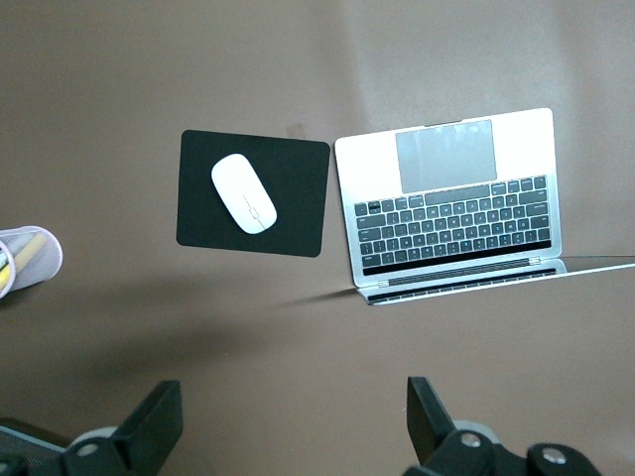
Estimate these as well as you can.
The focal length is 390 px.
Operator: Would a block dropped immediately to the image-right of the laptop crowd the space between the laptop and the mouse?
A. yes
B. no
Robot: B
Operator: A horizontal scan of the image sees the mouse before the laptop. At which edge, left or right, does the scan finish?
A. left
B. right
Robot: B
